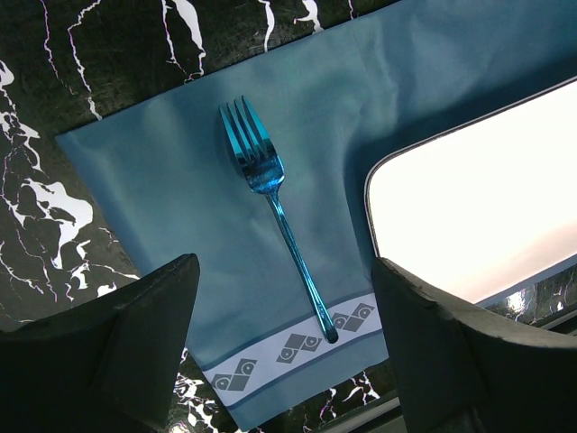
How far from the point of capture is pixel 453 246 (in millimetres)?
264

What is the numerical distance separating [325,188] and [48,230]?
0.177m

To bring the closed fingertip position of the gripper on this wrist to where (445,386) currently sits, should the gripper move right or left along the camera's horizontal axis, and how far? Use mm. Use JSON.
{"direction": "right", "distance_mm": 39}

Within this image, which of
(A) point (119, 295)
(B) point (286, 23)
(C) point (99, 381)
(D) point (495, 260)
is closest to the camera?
(C) point (99, 381)

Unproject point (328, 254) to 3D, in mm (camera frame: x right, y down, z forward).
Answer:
(30, 27, 270)

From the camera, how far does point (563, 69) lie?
26.2 centimetres

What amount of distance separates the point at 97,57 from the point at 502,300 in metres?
0.396

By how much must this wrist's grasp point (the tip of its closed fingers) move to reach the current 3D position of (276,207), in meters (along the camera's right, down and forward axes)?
(-0.007, -0.027, 0.093)

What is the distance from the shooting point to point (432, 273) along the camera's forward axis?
0.269m

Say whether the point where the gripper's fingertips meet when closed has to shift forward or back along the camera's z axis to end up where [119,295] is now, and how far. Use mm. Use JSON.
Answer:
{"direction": "back", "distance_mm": 52}

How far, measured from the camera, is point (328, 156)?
240 mm

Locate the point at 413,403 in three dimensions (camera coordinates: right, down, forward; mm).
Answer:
(36, 54, 103)

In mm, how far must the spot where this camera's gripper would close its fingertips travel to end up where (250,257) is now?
108

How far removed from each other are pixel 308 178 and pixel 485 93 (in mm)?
143

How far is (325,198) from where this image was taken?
251mm

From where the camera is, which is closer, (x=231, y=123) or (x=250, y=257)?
(x=231, y=123)

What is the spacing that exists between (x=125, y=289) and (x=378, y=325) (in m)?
0.256

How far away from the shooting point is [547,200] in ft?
0.893

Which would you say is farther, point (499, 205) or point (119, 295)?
point (499, 205)

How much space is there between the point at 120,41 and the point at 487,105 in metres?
0.246

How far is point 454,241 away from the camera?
263 millimetres

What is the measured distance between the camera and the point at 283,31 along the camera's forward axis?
0.204 metres

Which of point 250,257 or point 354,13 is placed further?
point 250,257

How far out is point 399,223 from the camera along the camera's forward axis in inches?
9.58

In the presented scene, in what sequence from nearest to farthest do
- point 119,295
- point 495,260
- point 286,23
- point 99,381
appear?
point 99,381 < point 119,295 < point 286,23 < point 495,260

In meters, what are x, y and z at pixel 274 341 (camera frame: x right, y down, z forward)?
(-0.013, 0.100, 0.289)

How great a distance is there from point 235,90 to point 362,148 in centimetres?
9.4
